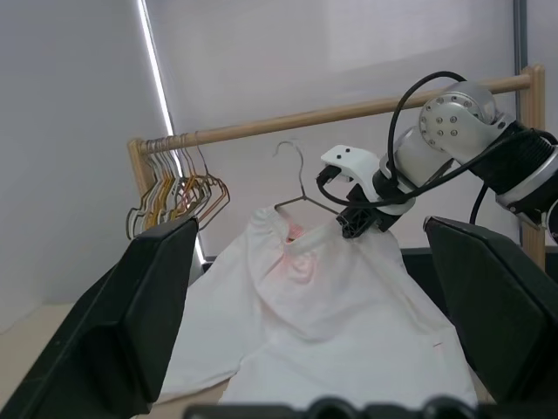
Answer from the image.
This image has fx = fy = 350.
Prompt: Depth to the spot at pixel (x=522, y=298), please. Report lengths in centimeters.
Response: The estimated depth of the spot at pixel (x=522, y=298) from the camera is 6.5 cm.

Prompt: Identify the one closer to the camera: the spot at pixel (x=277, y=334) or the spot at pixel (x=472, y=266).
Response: In the comparison between the spot at pixel (x=277, y=334) and the spot at pixel (x=472, y=266), the closer to the camera is the spot at pixel (x=472, y=266).

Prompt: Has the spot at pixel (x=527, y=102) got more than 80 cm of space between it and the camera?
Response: nope

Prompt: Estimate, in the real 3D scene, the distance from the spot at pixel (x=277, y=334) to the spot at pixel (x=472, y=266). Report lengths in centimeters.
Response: The 3D distance between the spot at pixel (x=277, y=334) and the spot at pixel (x=472, y=266) comes to 44.4 cm.

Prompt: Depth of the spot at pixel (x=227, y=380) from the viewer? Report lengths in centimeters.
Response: The camera sees the spot at pixel (x=227, y=380) at a depth of 43.9 cm.

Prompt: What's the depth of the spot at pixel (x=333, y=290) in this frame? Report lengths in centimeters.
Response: The spot at pixel (x=333, y=290) has a depth from the camera of 49.2 cm.

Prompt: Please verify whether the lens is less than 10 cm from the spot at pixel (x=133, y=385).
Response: yep

